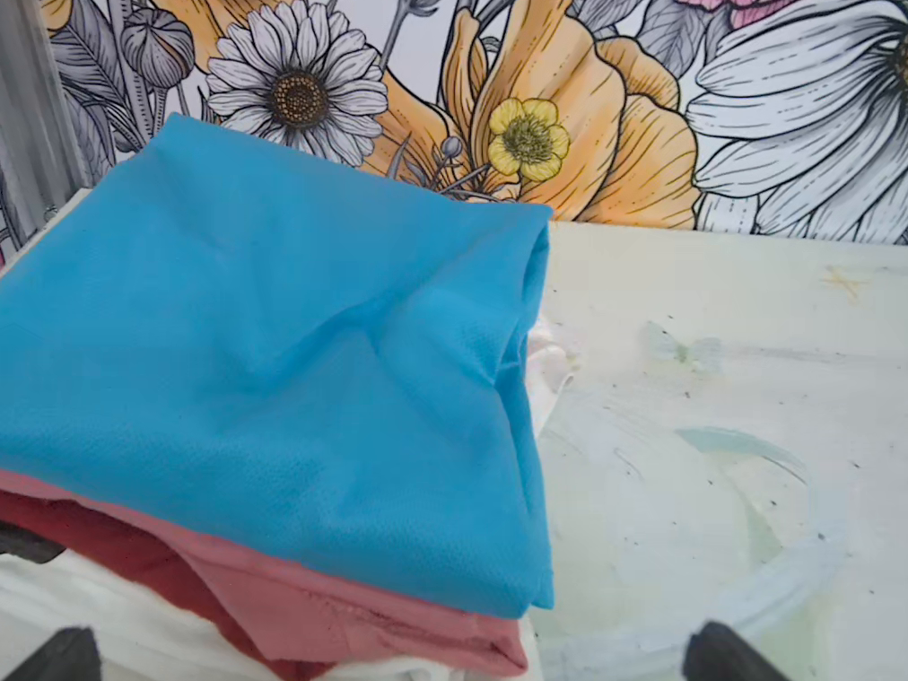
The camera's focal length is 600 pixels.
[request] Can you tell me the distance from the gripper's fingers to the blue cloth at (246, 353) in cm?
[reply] Approx. 11.3 cm
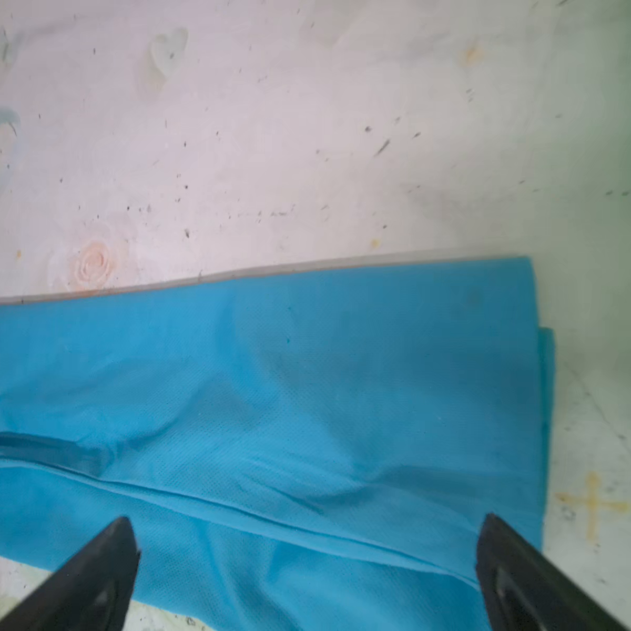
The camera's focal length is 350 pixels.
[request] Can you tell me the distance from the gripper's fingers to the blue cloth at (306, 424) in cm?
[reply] Approx. 8.5 cm
